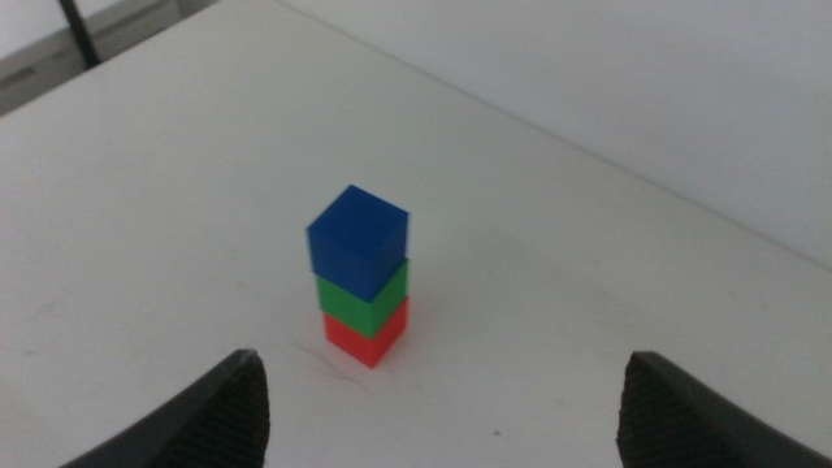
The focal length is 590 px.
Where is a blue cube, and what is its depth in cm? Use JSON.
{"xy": [356, 233], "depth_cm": 38.8}
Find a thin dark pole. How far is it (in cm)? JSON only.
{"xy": [87, 57], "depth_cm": 78.7}
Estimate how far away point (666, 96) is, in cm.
57.5
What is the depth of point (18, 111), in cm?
66.2
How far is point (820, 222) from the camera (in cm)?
56.1
